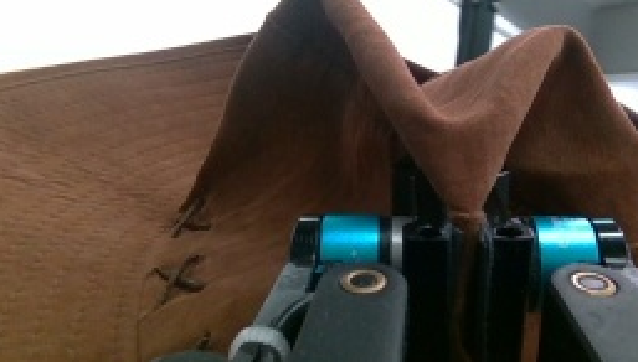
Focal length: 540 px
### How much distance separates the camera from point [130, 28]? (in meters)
About 3.100 meters.

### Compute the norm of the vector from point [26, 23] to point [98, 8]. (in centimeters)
Roughly 34.7 centimeters.

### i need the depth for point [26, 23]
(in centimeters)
Point [26, 23] sits about 281.8 centimeters away.

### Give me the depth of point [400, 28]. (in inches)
Looks like 165.9 inches.

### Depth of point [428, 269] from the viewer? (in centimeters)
Roughly 8.6 centimeters from the viewpoint.

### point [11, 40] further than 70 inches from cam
Yes.

